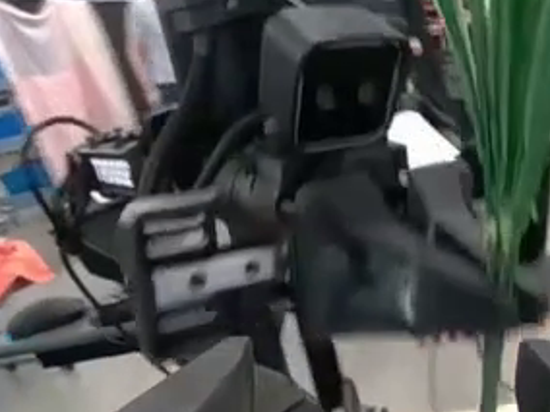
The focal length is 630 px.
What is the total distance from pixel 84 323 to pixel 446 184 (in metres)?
0.804

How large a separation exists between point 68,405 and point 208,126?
253.4 centimetres

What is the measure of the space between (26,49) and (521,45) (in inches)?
168.84

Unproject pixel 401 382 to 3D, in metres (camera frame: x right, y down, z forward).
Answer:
(0.447, 0.619, 2.120)

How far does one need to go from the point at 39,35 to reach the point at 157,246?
168.44 inches

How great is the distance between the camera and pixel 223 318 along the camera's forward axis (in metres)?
0.230

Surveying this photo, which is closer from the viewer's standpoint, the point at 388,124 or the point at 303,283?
the point at 303,283

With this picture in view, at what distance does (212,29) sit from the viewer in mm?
289

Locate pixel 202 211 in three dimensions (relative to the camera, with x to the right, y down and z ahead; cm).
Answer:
(-2.6, 0.3, 22.9)

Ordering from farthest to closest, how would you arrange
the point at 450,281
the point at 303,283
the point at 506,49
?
the point at 303,283, the point at 450,281, the point at 506,49

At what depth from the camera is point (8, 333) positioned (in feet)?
3.158

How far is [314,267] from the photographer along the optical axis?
0.221 metres

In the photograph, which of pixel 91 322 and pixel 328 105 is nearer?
pixel 328 105

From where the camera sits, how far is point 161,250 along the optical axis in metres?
0.220

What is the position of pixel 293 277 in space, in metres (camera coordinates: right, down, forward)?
(0.007, 0.027, 0.230)

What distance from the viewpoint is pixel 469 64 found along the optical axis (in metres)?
0.165

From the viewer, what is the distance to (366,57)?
244mm

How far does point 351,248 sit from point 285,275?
0.031m

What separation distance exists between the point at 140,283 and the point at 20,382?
9.871 feet

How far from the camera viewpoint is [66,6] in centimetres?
439.3

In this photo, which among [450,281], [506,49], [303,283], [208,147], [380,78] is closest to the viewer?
[506,49]

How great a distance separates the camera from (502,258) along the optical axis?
0.175 m

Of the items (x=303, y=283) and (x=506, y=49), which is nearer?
(x=506, y=49)
